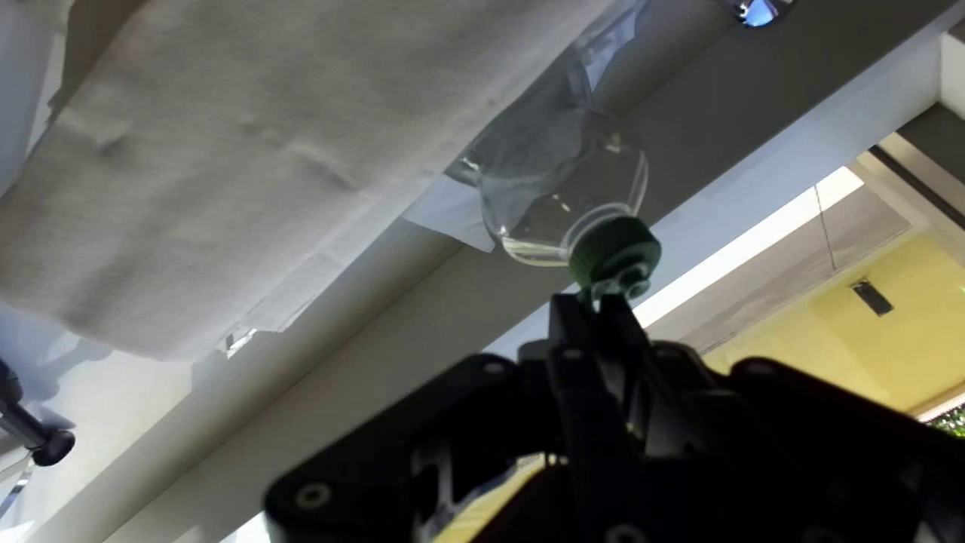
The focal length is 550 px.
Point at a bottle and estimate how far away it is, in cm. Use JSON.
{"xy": [554, 167], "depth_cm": 20.4}
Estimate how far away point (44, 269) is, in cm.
16.9
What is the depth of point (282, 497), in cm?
8.2
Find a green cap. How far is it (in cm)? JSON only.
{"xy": [614, 257], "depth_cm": 17.8}
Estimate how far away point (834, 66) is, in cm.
36.9
